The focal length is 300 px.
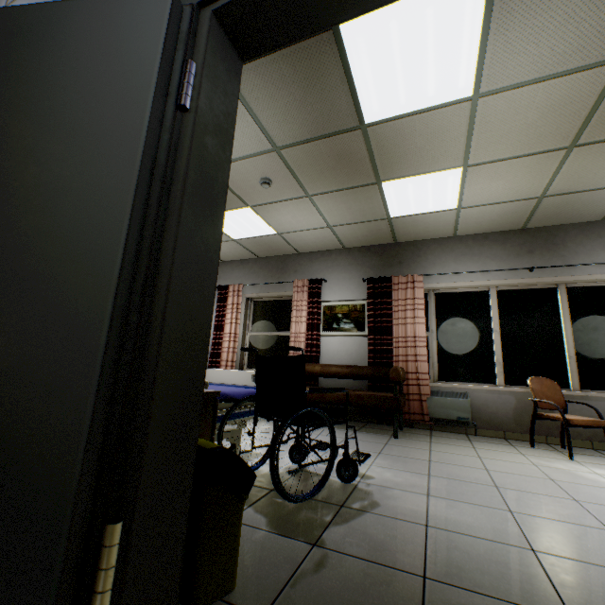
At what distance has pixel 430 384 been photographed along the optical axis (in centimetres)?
493

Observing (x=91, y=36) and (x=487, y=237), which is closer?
(x=91, y=36)

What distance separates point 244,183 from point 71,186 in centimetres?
355

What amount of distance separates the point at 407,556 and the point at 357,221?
4.44 metres

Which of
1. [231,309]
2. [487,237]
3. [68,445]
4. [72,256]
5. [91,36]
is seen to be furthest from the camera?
[231,309]

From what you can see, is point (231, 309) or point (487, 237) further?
point (231, 309)

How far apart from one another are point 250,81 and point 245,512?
3.31 metres

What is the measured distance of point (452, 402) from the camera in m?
4.73

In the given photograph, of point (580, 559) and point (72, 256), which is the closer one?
point (72, 256)

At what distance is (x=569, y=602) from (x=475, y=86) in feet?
11.1

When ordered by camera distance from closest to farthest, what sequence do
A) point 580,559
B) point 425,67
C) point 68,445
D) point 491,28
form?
1. point 68,445
2. point 580,559
3. point 491,28
4. point 425,67

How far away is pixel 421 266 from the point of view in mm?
5500

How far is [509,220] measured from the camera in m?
4.75

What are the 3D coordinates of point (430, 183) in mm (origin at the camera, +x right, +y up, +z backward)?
(1673, 1550, -3951)

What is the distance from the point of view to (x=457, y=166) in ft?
11.8

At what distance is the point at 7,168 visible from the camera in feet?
3.02

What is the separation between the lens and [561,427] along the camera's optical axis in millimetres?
4051

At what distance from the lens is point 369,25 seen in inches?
86.4

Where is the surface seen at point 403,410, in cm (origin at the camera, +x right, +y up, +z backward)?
(164, -176, -493)

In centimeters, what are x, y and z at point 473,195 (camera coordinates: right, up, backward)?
(234, 147, -414)

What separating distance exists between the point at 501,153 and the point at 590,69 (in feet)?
3.18

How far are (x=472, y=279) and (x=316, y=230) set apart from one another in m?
2.80

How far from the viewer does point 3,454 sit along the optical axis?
2.37 ft
